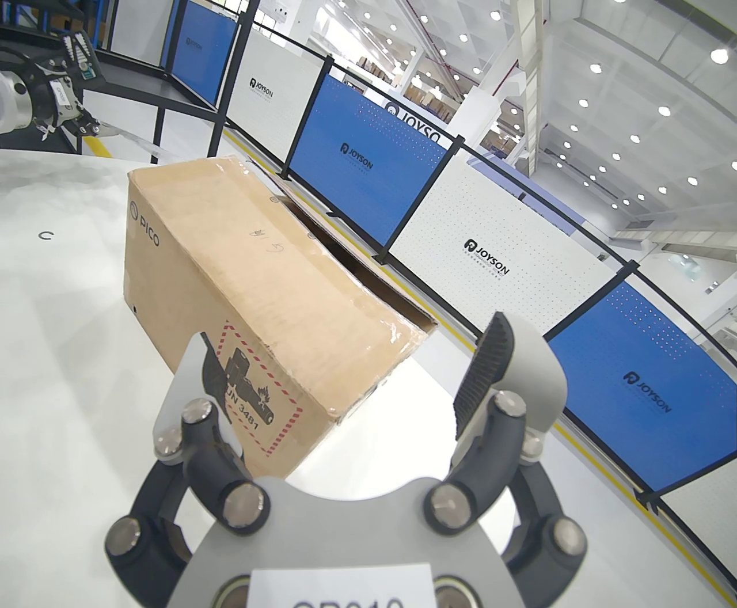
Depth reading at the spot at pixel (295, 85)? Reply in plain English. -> It's about 259.6 cm away.
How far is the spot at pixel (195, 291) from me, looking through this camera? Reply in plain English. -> That's 22.8 cm.
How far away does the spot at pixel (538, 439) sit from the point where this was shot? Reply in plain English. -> Maybe 7.9 cm.
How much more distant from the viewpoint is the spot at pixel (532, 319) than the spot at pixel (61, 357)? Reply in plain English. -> Depth difference is 188.9 cm.
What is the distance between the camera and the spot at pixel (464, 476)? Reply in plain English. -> It's roughly 6.3 cm from the lens.
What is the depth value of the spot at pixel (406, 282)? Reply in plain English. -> Estimated at 237.7 cm.
